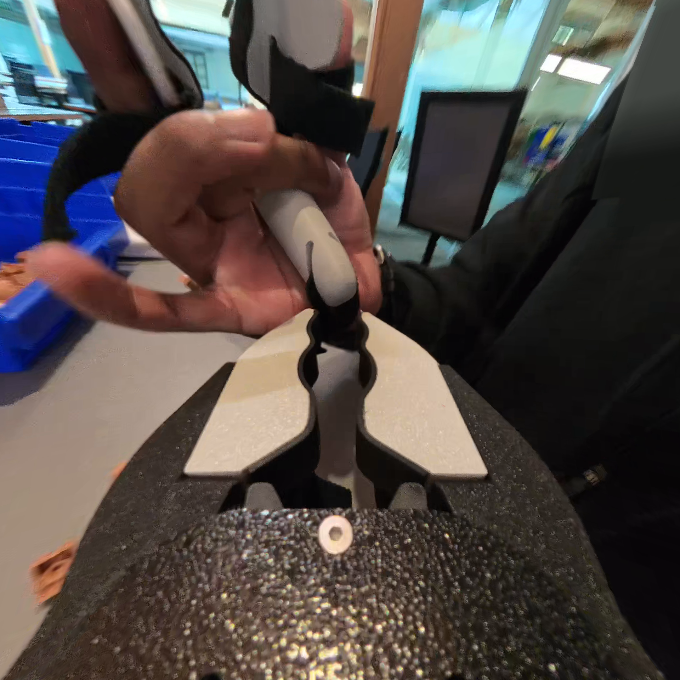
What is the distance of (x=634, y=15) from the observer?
3130 mm

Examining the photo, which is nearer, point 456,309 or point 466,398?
point 466,398

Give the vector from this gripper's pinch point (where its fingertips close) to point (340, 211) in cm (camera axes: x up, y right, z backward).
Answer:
(5.7, 0.1, -0.9)

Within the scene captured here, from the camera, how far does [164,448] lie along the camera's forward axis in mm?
67

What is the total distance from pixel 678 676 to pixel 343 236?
23.9 centimetres

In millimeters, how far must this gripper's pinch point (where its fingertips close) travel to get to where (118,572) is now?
113

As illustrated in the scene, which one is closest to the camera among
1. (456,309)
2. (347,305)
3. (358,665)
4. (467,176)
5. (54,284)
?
(358,665)

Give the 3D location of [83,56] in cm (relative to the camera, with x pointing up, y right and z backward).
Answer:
(8.7, -7.9, -8.8)

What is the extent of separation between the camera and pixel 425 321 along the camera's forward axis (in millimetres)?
247

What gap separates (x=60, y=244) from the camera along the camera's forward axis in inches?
3.06

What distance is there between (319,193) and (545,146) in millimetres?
4815

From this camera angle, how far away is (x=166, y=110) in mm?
99

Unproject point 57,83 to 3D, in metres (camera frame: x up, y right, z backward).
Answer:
(3.558, -3.922, -3.961)

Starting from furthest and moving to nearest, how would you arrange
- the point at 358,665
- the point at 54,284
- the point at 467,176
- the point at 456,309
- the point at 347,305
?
1. the point at 467,176
2. the point at 456,309
3. the point at 347,305
4. the point at 54,284
5. the point at 358,665

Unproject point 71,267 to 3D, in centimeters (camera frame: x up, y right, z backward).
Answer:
(1.9, -7.2, -7.6)

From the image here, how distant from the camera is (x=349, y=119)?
0.124 meters

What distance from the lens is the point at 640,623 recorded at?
0.129 meters

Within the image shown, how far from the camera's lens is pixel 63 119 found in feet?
7.273

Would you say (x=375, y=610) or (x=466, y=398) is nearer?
(x=375, y=610)

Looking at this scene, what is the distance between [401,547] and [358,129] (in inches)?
5.93

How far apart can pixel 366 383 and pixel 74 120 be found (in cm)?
374.5

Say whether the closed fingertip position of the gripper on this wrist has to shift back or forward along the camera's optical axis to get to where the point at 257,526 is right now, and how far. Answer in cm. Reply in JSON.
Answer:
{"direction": "back", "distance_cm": 9.3}

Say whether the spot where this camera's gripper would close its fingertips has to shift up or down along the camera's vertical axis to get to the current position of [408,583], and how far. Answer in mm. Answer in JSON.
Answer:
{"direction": "down", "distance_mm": 48}

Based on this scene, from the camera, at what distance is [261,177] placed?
0.111m

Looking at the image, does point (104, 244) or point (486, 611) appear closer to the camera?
point (486, 611)

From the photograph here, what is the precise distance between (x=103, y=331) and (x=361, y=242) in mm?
249

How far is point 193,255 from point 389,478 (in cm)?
11.7
